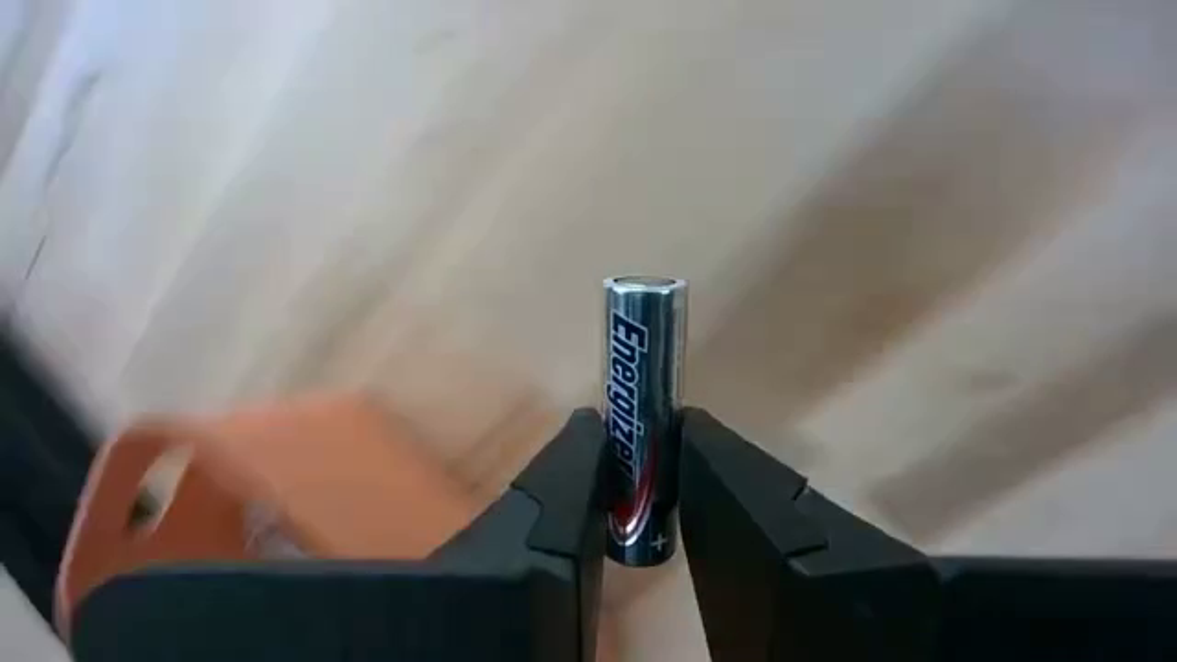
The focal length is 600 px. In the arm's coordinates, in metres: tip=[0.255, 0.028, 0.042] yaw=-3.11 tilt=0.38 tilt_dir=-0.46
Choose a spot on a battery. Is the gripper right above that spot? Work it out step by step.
Battery: at (644, 394)
Where the gripper would land: (648, 439)
Offset right in the picture ≈ 0.003 m
Offset up in the picture ≈ 0.014 m
Picture right, in the arm's axes = (cos(yaw), sin(yaw)) = (cos(-3.11), sin(-3.11)) = (-1.000, -0.032)
Picture up, in the arm's axes = (-sin(yaw), cos(yaw)) = (0.032, -1.000)
Move = offset right × picture right + offset up × picture up = 0.003 × (-1.000, -0.032) + 0.014 × (0.032, -1.000) = (-0.003, -0.014) m
New position = tip + move = (0.255, 0.028) + (-0.003, -0.014) = (0.252, 0.014) m
Distance to move = √((-0.003)² + (-0.014)²) = 0.014 m
Lined up (within 0.02 m)? 0.014 < 0.02, so yes
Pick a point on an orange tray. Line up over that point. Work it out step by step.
Orange tray: at (274, 477)
Where the gripper would land: (648, 439)
Offset right in the picture ≈ -0.097 m
Offset up in the picture ≈ -0.023 m
Picture right, in the arm's axes = (cos(yaw), sin(yaw)) = (cos(-3.11), sin(-3.11)) = (-1.000, -0.032)
Picture up, in the arm's axes = (-sin(yaw), cos(yaw)) = (0.032, -1.000)
Move = offset right × picture right + offset up × picture up = -0.097 × (-1.000, -0.032) + (-0.023) × (0.032, -1.000) = (0.096, 0.026) m
New position = tip + move = (0.255, 0.028) + (0.096, 0.026) = (0.351, 0.054) m
Distance to move = √(0.096² + 0.026²) = 0.099 m
Lined up before moving (within 0.02 m)? 0.099 ≥ 0.02, so no
